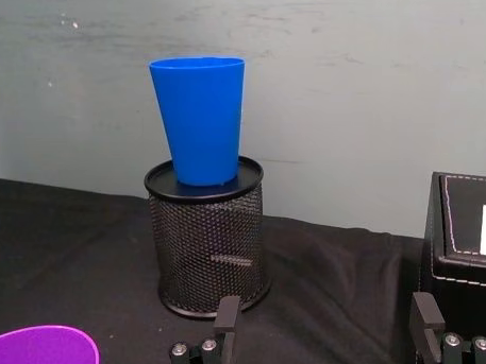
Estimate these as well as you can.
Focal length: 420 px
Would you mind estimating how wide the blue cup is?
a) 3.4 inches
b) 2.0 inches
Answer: b
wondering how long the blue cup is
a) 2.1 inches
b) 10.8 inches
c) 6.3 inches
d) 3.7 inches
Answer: d
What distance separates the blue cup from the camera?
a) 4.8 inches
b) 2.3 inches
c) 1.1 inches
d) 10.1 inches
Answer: d
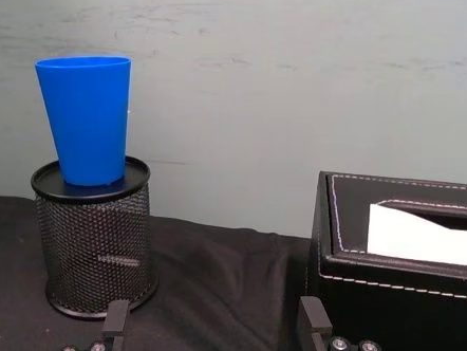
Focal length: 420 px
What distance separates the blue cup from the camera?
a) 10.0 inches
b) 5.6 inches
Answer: a
